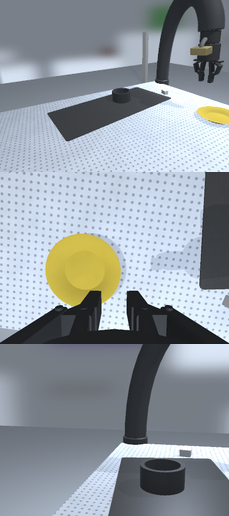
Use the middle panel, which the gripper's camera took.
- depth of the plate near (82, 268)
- The plate near (82, 268) sits about 23.6cm away.
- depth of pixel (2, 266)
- Pixel (2, 266) sits about 24.3cm away.
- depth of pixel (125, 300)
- Pixel (125, 300) sits about 24.7cm away.
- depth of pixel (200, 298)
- Pixel (200, 298) sits about 24.4cm away.
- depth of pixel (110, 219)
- Pixel (110, 219) sits about 22.8cm away.
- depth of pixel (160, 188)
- Pixel (160, 188) sits about 22.0cm away.
